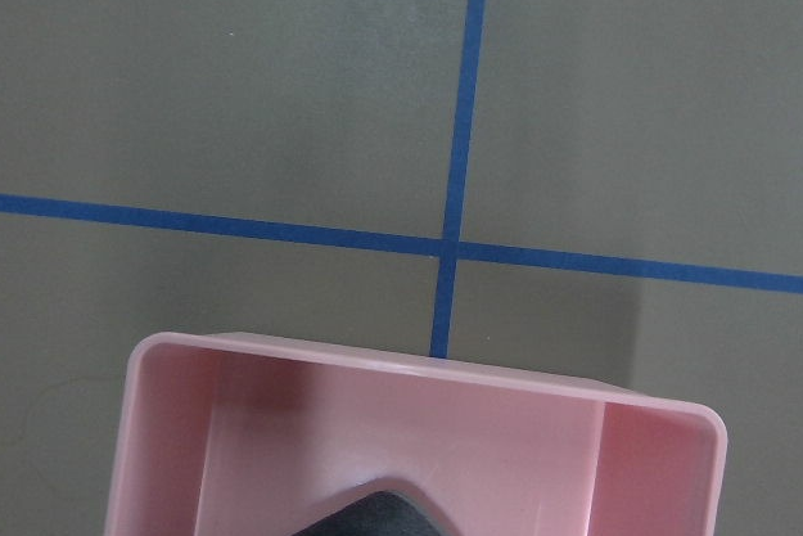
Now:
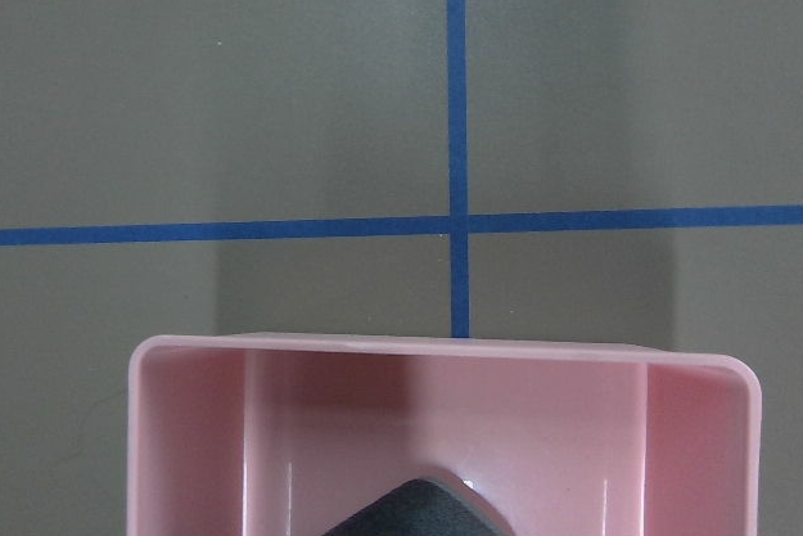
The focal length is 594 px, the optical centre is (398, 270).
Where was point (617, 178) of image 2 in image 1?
[598, 226]
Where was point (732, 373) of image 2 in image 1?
[702, 420]
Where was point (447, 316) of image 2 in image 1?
[427, 336]
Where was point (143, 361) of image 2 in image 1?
[145, 357]
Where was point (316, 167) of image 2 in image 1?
[316, 175]
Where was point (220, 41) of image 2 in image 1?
[232, 33]
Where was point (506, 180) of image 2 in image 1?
[499, 214]
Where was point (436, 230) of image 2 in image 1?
[426, 252]
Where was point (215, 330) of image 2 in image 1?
[189, 325]
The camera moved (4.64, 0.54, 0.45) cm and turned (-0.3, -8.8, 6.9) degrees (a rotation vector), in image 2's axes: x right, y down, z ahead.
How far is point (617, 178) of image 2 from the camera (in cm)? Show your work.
In image 1: (598, 226)
Lens distortion: small
Without the rotation = (598, 226) rotated by (0.3, 8.8, -6.9) degrees = (698, 189)
Parallax in x = 698 - 617 = 81 px
Pixels from centre = 698 - 398 = 300 px
Depth = (focal length · move right - pixels from centre · move ahead) / parallax = (594 · 4.64 - 300 · 0.45) / 81 = (2756.16 - 135) / 81 = 2621.16 / 81 = 32.4 cm
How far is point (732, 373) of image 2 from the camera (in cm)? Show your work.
In image 1: (702, 420)
Lens distortion: small
Without the rotation = (702, 420) rotated by (0.3, 8.8, -6.9) degrees = (845, 385)
Parallax in x = 845 - 732 = 113 px
Pixels from centre = 845 - 398 = 447 px
Depth = (focal length · move right - pixels from centre · move ahead) / parallax = (594 · 4.64 - 447 · 0.45) / 113 = (2756.16 - 201.15) / 113 = 2555.01 / 113 = 22.6 cm
